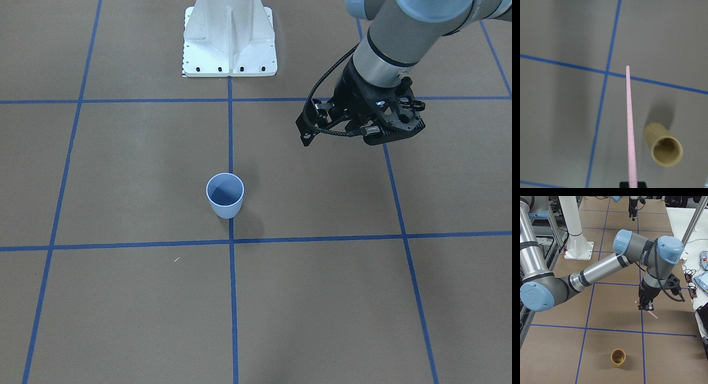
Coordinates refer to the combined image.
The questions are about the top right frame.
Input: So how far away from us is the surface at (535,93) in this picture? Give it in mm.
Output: 534 mm or so.
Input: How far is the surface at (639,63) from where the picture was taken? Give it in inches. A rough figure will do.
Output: 21 in.
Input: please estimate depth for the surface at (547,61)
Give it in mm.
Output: The camera is 523 mm from the surface at (547,61).
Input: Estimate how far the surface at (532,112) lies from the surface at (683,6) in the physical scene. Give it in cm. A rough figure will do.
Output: Roughly 54 cm in a straight line.
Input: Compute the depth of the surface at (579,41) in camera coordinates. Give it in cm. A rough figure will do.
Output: I'd estimate 52 cm.
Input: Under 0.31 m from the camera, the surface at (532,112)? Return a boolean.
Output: False
